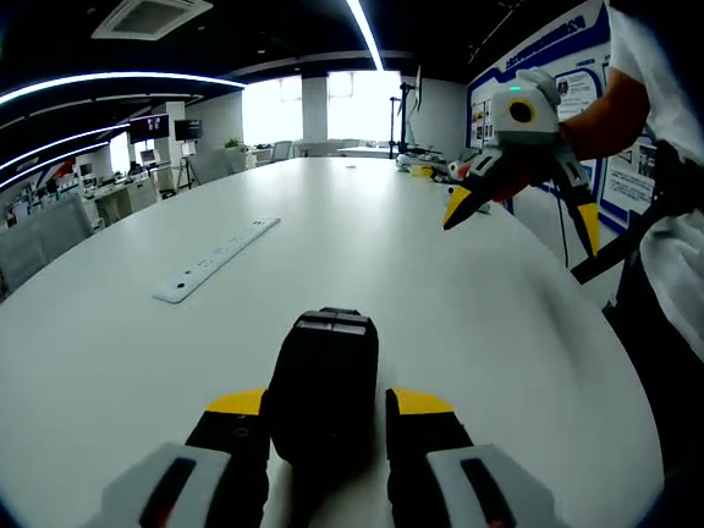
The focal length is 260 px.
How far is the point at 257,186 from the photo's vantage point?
84.0 cm

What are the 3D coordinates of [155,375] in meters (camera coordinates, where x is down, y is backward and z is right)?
(0.094, -0.155, -0.164)

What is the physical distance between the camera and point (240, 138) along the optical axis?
5.650m

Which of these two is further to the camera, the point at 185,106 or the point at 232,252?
the point at 185,106

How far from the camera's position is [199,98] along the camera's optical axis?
5091 mm

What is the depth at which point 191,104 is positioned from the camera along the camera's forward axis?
525.1 cm

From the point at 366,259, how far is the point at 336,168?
1017mm

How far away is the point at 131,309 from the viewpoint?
0.223 m

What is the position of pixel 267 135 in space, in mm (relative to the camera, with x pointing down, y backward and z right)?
(-3267, -5648, -2089)

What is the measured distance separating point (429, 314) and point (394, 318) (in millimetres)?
38

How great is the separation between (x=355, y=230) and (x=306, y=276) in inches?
6.74

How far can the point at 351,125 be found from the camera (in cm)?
522.3

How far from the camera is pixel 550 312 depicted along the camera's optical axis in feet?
0.806

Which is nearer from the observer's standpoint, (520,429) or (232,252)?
(520,429)

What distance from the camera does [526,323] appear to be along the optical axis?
231 mm

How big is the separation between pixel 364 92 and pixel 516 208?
166.53 inches

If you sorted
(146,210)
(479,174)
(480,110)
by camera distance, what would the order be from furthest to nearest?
1. (480,110)
2. (146,210)
3. (479,174)

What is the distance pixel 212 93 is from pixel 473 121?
6542 millimetres

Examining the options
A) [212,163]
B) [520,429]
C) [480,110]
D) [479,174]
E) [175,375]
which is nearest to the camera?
[520,429]

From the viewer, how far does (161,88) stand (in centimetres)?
367.1

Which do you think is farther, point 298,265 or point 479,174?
point 298,265

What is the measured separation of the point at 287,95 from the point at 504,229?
6476 millimetres

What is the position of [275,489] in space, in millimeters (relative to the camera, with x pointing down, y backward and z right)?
(128, -99, -41)
